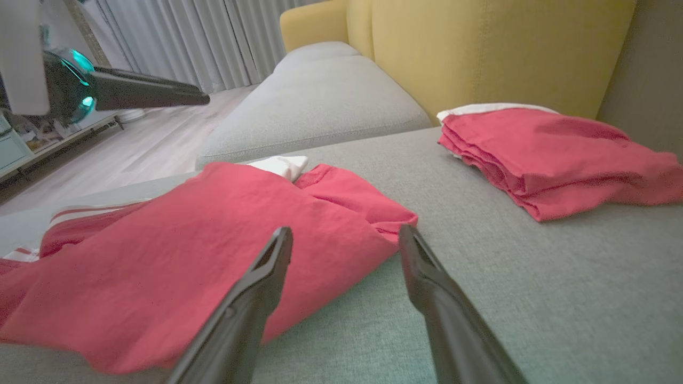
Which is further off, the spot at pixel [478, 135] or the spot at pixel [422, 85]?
the spot at pixel [422, 85]

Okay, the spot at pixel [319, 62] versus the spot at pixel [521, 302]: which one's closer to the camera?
the spot at pixel [521, 302]

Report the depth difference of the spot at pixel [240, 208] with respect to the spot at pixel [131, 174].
-133.7 centimeters

